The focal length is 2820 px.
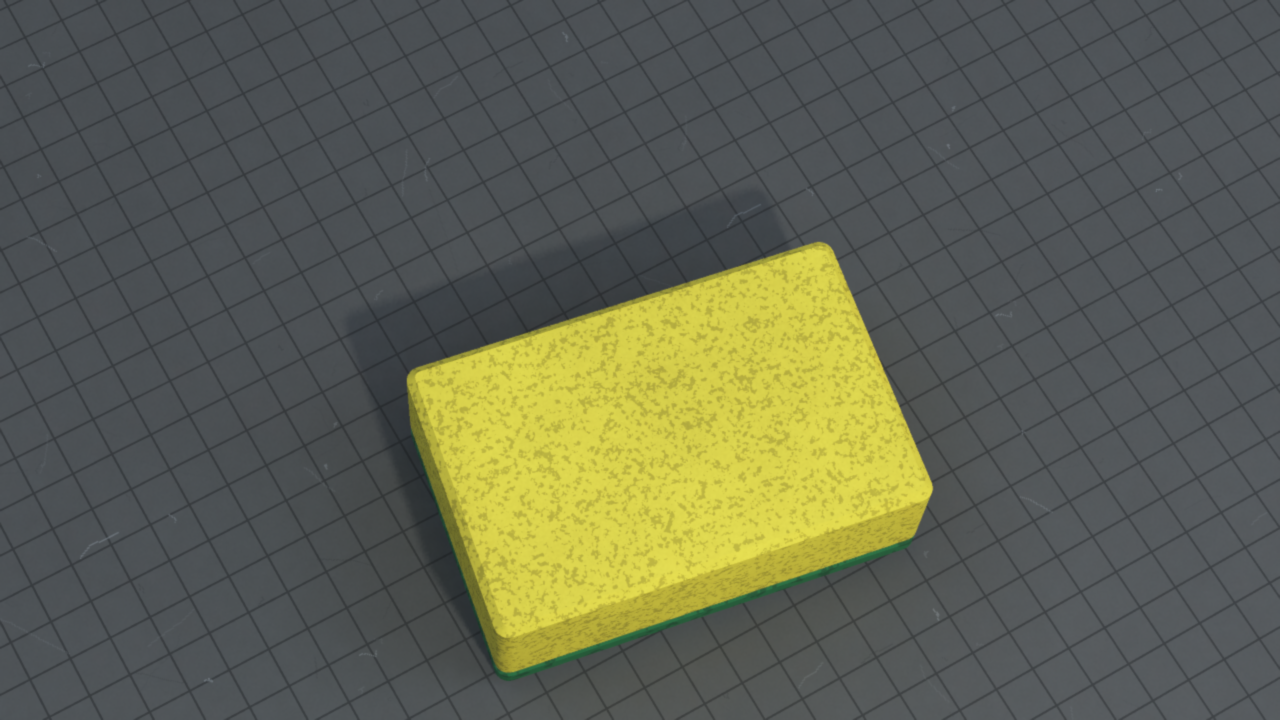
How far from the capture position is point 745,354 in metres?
0.66

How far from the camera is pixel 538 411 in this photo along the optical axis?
65.6cm

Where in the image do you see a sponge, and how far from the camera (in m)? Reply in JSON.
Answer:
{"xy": [665, 459], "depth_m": 0.653}

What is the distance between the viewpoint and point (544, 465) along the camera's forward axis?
0.65 m

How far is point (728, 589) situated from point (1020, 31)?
18.1cm

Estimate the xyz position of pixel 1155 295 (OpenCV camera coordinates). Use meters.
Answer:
(0.131, -0.016, 0.716)

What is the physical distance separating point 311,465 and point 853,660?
0.14 m

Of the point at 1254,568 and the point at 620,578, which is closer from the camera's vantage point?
the point at 620,578

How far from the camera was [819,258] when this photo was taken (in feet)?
2.21

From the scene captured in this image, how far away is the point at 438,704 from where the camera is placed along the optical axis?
2.187ft

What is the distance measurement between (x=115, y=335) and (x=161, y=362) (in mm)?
14

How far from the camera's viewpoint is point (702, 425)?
65.7cm

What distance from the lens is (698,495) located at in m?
0.65

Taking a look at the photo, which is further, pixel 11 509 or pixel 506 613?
pixel 11 509

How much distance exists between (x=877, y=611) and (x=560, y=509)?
8.7cm

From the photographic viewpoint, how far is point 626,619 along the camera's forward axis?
0.66m

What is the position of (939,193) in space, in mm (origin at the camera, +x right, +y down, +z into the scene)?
(77, -43, 725)
